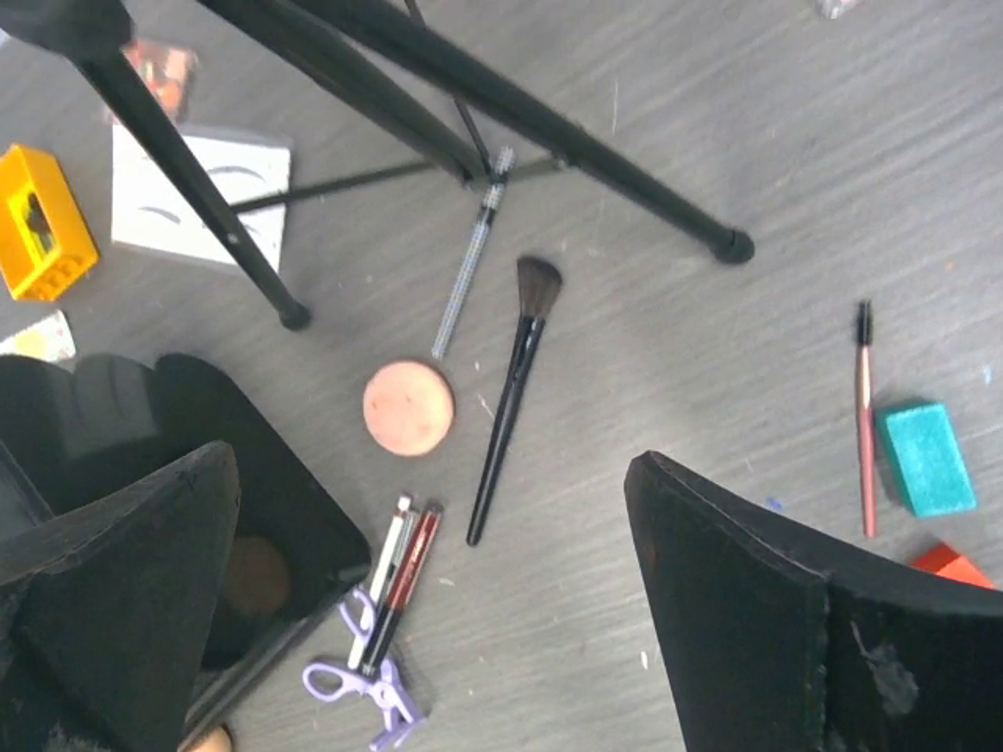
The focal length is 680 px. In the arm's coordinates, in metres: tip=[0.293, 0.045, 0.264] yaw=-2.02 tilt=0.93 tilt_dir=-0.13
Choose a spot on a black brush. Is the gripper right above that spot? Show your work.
Black brush: at (536, 273)
Going straight down, the gripper lands at: (608, 411)
Gap right in the picture ≈ -0.039 m
Gap up in the picture ≈ 0.079 m
Picture right, in the arm's axes = (cos(yaw), sin(yaw)) = (cos(-2.02), sin(-2.02)) = (-0.434, -0.901)
Picture up, in the arm's axes = (-sin(yaw), cos(yaw)) = (0.901, -0.434)
Move = gap right · picture right + gap up · picture up = -0.039 · (-0.434, -0.901) + 0.079 · (0.901, -0.434) = (0.088, 0.001) m
Target = tip + move = (0.293, 0.045) + (0.088, 0.001) = (0.381, 0.046) m
Distance to move = √(0.088² + 0.001²) = 0.088 m
Lined up (within 0.02 m)? 0.088 ≥ 0.02, so no
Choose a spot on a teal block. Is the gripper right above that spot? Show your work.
Teal block: at (914, 430)
Going straight down, the gripper lands at: (608, 411)
Gap right in the picture ≈ 0.142 m
Gap up in the picture ≈ -0.005 m
Picture right, in the arm's axes = (cos(yaw), sin(yaw)) = (cos(-2.02), sin(-2.02)) = (-0.434, -0.901)
Picture up, in the arm's axes = (-sin(yaw), cos(yaw)) = (0.901, -0.434)
Move = gap right · picture right + gap up · picture up = 0.142 · (-0.434, -0.901) + (-0.005) · (0.901, -0.434) = (-0.066, -0.126) m
Target = tip + move = (0.293, 0.045) + (-0.066, -0.126) = (0.227, -0.081) m
Distance to move = √((-0.066)² + (-0.126)²) = 0.142 m
Lined up (within 0.02 m)? 0.142 ≥ 0.02, so no
